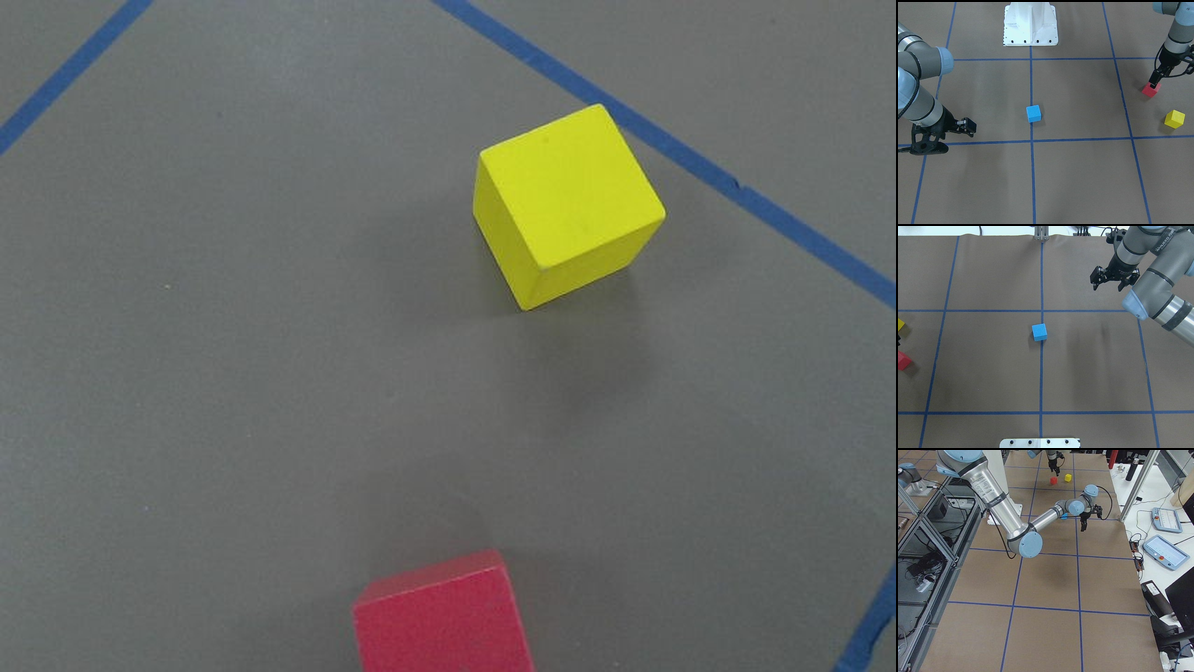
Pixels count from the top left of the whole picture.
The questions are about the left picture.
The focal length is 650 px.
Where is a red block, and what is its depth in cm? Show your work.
Pixel: (441, 616)
Edges: (357, 649), (518, 609)
Size in pixels = √((518 - 357)² + (649 - 609)²) = 166 px
True size ≈ 5.1 cm
Depth = focal length · true size / size in pixels = 650 · 5.1 / 166 = 20.0 cm
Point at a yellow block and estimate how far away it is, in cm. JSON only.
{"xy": [567, 206], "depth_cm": 22.5}
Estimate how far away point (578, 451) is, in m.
0.257
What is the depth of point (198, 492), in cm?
25.4
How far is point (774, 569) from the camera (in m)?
0.246
